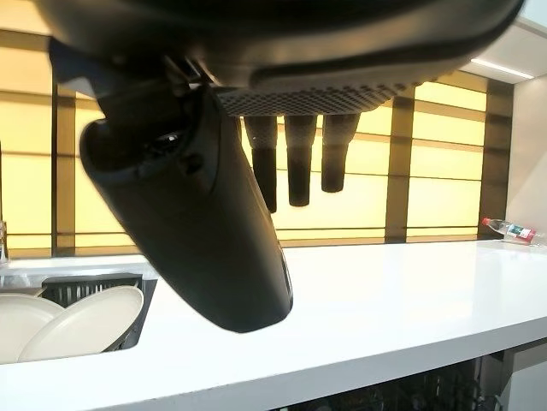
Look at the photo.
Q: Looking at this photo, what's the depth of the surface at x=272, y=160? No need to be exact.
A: 0.14 metres
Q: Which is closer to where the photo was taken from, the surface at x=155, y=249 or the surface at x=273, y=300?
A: the surface at x=155, y=249
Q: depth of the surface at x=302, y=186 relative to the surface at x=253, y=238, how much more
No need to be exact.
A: 0.09 metres
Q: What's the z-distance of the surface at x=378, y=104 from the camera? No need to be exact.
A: 0.08 metres
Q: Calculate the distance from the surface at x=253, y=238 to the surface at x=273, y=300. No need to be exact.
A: 0.03 metres
